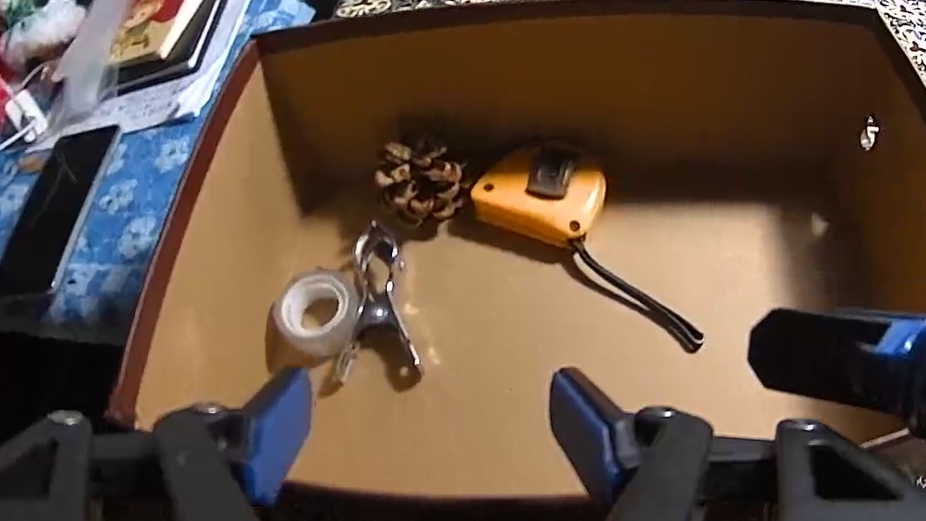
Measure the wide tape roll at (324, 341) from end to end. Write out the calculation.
Actual size ≈ 4.2 cm
Opposite edges: (294, 347), (344, 277)
Size in the image = √((344 - 294)² + (347 - 277)²) = 86 px
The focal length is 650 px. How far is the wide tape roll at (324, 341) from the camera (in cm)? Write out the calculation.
Distance from the camera = focal length · actual size / size in the image = 650 · 4.2 / 86 = 31.7 cm
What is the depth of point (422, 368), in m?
0.296
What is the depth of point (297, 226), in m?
0.359
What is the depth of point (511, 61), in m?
0.308
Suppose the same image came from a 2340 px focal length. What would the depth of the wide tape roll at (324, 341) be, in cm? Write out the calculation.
Distance from the camera = focal length · actual size / size in the image = 2340 · 4.2 / 86 = 114.3 cm
